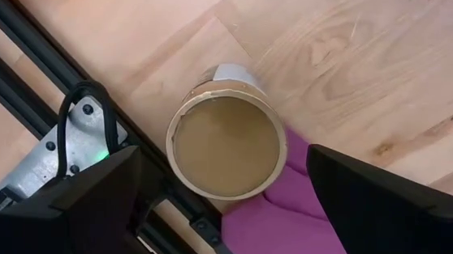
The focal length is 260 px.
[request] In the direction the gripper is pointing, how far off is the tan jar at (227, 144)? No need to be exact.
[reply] 0.02 metres.
